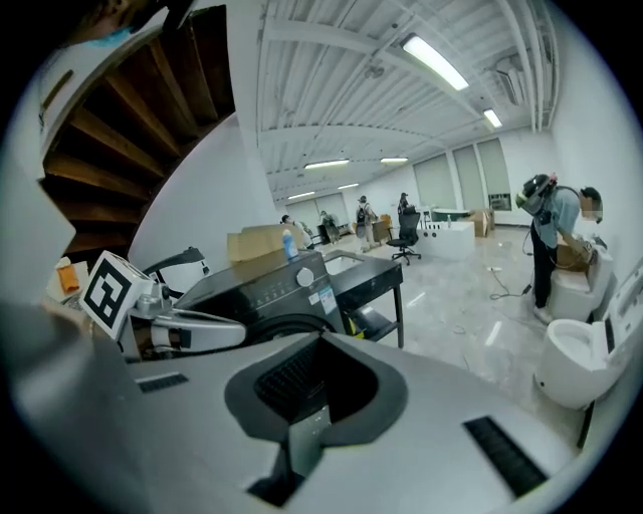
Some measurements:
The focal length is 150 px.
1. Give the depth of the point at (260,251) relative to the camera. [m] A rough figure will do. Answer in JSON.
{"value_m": 1.00}
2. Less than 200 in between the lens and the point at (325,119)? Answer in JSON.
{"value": true}
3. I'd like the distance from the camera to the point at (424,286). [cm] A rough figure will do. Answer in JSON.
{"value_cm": 194}
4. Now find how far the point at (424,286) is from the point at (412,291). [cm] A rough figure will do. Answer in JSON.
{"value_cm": 22}
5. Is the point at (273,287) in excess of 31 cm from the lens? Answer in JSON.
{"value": true}
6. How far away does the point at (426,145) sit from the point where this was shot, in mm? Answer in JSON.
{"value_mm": 3072}
